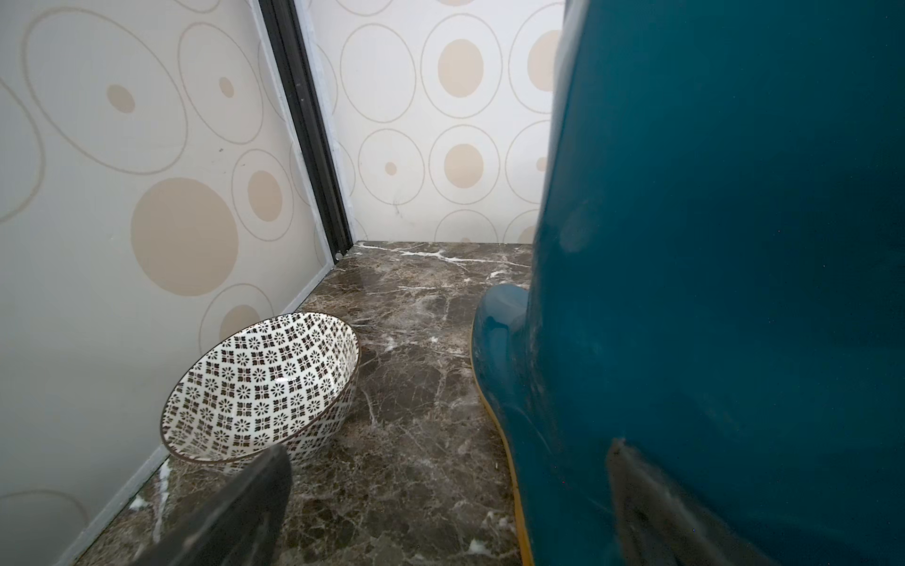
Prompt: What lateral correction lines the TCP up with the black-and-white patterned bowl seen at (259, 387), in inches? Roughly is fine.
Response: left 6in

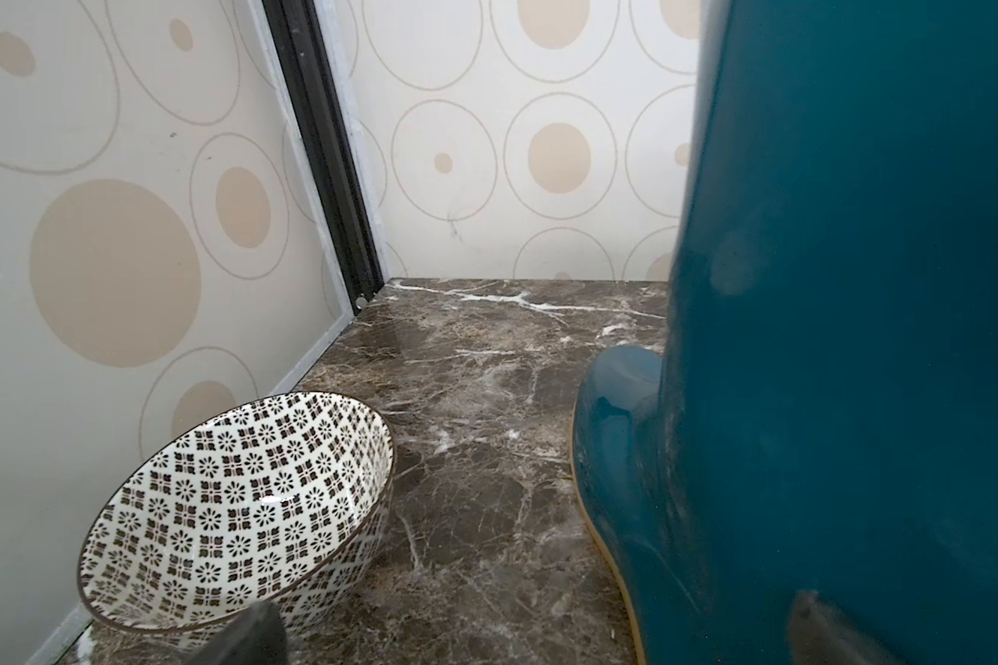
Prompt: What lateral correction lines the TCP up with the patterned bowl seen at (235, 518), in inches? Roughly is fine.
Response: left 6in

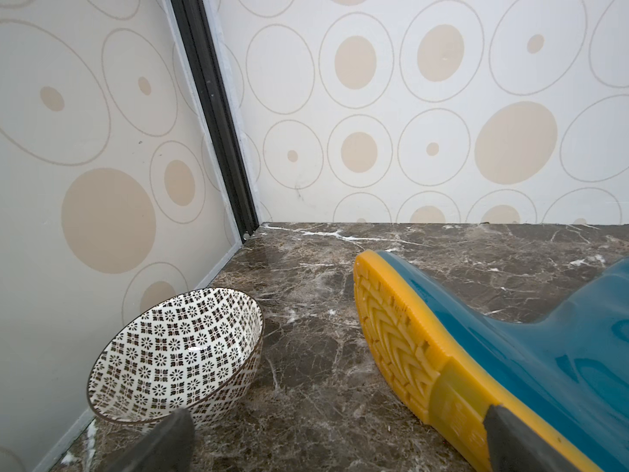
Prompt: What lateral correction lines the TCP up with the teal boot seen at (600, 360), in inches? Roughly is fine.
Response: right 6in

